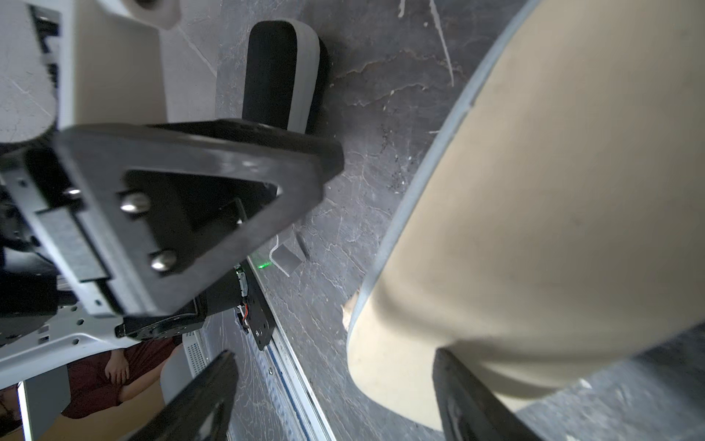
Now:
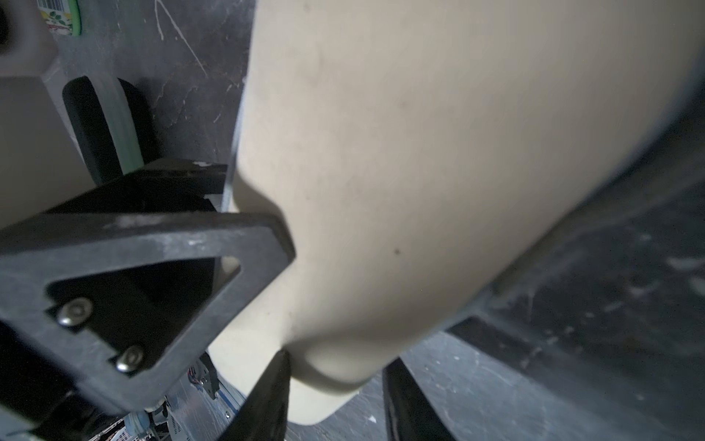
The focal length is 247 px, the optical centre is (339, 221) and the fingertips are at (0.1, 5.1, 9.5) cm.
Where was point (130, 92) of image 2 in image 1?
[321, 51]
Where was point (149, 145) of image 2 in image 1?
[313, 110]
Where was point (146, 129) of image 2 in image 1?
[317, 94]
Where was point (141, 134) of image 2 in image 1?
[314, 97]
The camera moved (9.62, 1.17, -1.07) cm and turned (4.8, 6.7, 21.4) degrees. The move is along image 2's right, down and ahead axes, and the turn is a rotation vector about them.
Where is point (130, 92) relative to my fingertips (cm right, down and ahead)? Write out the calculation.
In image 1: (321, 51)
Lens distortion: small
With the camera's turn undone = (321, 51) rotated by (-4.8, -6.7, -21.4) degrees = (238, 98)
Parallax in x = 238 - 130 = 108 px
Pixels from centre = 238 - 339 = -101 px
Depth = (focal length × move right - pixels from centre × move ahead) / parallax = (247 × 9.62 - (-101) × (-1.07)) / 108 = (2376.14 - 108.07) / 108 = 2268.07 / 108 = 21.0 cm
Right of the camera ≈ -17.8 cm
Down from the camera ≈ -10.2 cm
From the fingertips = (right, down, depth) - fingertips = (-17.8, -10.2, 21.0) - (0.1, 5.1, 9.5) = (-17.9, -15.3, 11.5) cm
Between the fingers? no
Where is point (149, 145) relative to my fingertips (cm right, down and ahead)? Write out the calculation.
In image 1: (313, 110)
Lens distortion: small
With the camera's turn undone = (313, 110) rotated by (-4.8, -6.7, -21.4) degrees = (250, 153)
Parallax in x = 250 - 149 = 101 px
Pixels from centre = 250 - 339 = -89 px
Depth = (focal length × move right - pixels from centre × move ahead) / parallax = (247 × 9.62 - (-89) × (-1.07)) / 101 = (2376.14 - 95.23) / 101 = 2280.91 / 101 = 22.6 cm
Right of the camera ≈ -17.4 cm
Down from the camera ≈ -6.4 cm
From the fingertips = (right, down, depth) - fingertips = (-17.4, -6.4, 22.6) - (0.1, 5.1, 9.5) = (-17.5, -11.5, 13.1) cm
Between the fingers? no
